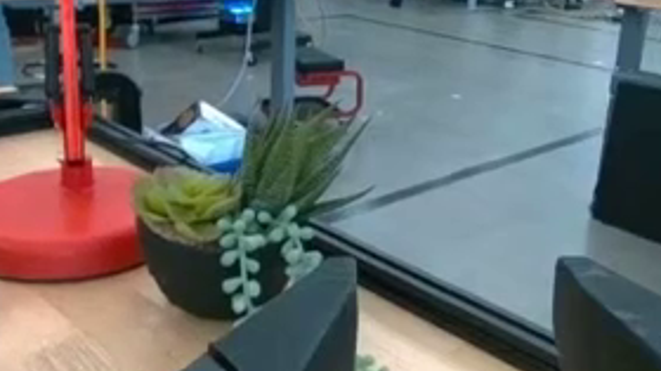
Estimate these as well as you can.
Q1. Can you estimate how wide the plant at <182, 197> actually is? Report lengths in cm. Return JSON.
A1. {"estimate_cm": 5.9}

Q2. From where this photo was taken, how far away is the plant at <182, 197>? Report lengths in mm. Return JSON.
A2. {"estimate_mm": 433}

